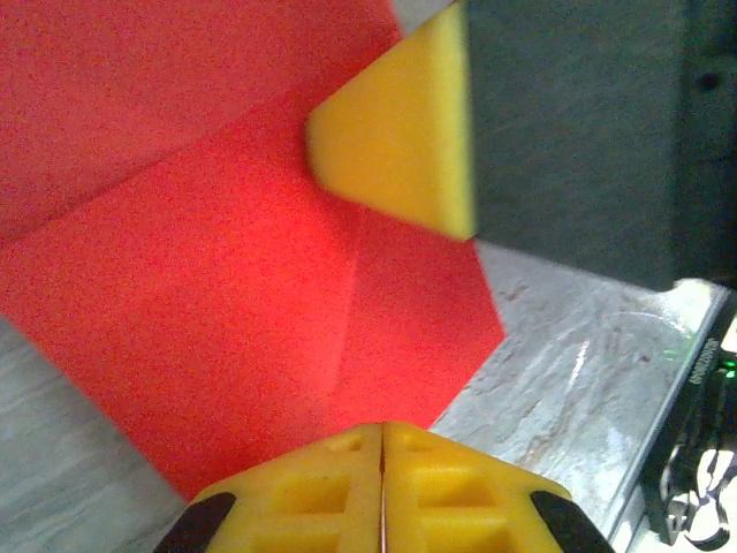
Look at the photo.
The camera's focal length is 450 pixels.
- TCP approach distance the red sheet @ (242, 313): 1 cm
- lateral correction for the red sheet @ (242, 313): left
